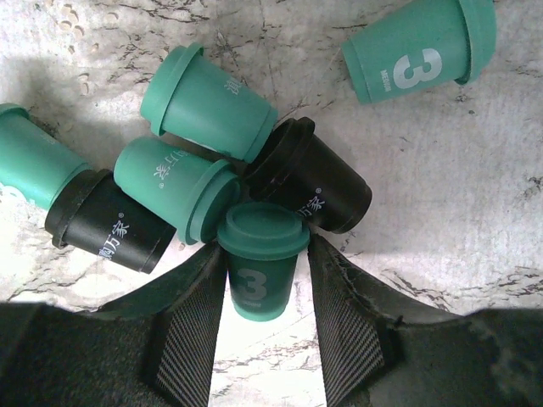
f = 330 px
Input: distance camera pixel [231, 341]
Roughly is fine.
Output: about 17 cm
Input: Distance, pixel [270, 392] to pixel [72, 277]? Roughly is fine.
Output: about 12 cm
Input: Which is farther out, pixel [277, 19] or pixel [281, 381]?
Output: pixel [281, 381]
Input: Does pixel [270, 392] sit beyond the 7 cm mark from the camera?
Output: yep
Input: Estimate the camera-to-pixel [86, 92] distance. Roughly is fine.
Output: about 14 cm
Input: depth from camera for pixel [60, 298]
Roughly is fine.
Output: about 17 cm
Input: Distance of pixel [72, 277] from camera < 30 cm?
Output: yep
